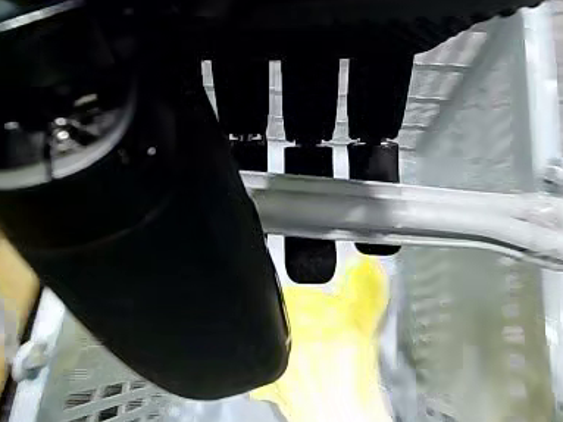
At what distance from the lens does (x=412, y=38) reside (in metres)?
0.070

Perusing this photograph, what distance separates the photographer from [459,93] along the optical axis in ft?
0.998

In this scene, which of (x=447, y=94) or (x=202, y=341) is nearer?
(x=202, y=341)

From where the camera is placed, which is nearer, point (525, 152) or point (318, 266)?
point (318, 266)

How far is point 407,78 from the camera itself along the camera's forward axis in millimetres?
113

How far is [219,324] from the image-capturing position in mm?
76

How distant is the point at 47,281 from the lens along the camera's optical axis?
0.065 m

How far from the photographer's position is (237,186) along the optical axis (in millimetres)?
69

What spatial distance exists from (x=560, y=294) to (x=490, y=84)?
132 mm

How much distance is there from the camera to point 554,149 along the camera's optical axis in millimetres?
222

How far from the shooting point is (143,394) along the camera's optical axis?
1.034ft

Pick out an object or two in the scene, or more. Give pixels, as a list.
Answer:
- metal basket handle (510, 225)

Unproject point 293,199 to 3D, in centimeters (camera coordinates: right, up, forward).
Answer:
(0.3, 0.3, 10.3)

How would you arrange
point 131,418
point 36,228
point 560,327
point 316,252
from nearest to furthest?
point 36,228 < point 316,252 < point 560,327 < point 131,418

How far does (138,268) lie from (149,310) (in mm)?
10

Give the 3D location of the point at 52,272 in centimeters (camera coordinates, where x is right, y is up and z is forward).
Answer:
(-3.2, -0.9, 6.2)

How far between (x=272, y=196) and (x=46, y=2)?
6.2cm
